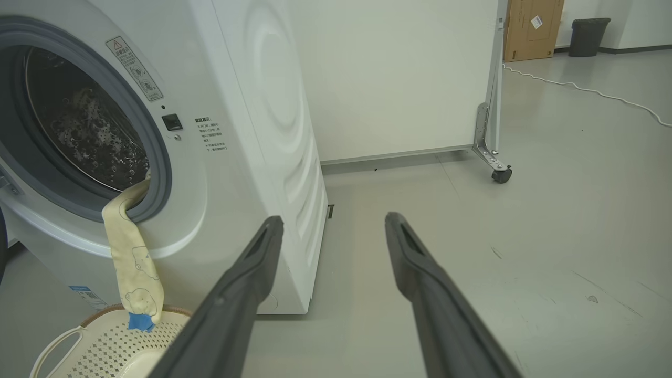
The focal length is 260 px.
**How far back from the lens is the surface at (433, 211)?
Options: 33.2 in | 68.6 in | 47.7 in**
33.2 in

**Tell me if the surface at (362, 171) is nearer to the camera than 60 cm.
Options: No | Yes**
No

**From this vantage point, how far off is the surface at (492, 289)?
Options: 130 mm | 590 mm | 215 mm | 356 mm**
590 mm

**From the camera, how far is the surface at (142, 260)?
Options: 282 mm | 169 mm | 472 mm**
472 mm

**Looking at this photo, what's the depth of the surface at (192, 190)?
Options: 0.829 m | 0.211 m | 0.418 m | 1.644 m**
0.418 m

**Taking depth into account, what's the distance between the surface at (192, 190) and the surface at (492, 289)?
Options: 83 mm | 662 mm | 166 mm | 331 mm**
662 mm

